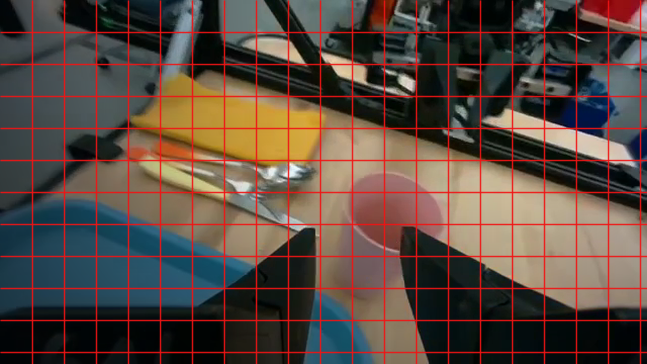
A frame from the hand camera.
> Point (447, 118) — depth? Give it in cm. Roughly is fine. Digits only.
24
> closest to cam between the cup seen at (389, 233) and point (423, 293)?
point (423, 293)
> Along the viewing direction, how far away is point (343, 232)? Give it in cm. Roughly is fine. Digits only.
26
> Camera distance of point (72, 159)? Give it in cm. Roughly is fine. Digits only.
37
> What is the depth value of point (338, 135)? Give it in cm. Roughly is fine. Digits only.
47
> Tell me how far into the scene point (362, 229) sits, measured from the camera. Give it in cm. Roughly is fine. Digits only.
31
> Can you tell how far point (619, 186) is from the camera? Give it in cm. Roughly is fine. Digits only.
47
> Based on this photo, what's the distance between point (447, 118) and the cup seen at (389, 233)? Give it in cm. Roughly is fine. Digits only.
12
